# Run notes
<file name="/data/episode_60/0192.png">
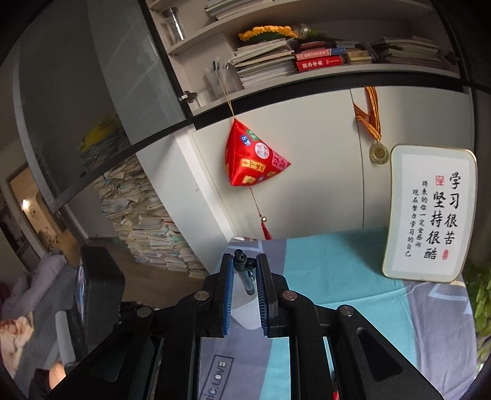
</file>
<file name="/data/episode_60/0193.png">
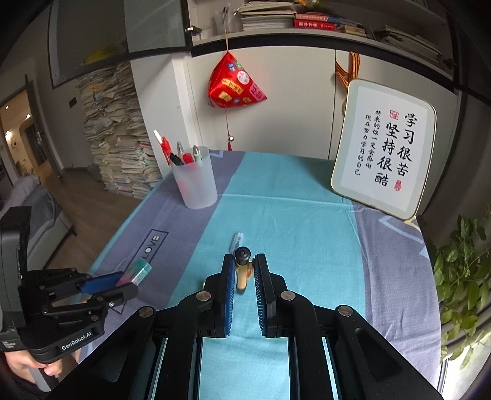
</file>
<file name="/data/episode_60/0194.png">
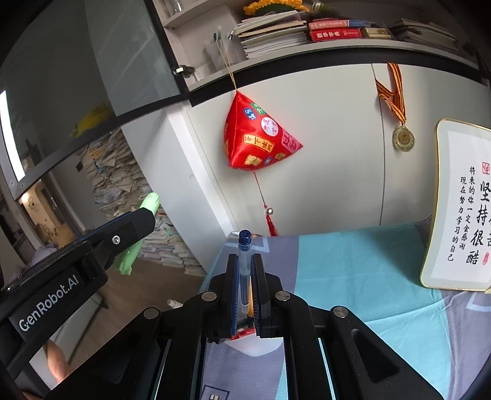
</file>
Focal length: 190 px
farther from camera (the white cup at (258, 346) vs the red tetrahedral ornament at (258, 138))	red tetrahedral ornament
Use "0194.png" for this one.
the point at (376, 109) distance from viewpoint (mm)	326
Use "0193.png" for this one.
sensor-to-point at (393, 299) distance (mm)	175
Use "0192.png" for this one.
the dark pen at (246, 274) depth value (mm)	124
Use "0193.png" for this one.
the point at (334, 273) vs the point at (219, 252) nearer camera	point at (334, 273)
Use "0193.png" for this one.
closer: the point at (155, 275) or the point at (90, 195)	point at (155, 275)
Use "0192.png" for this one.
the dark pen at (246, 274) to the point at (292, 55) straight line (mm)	592
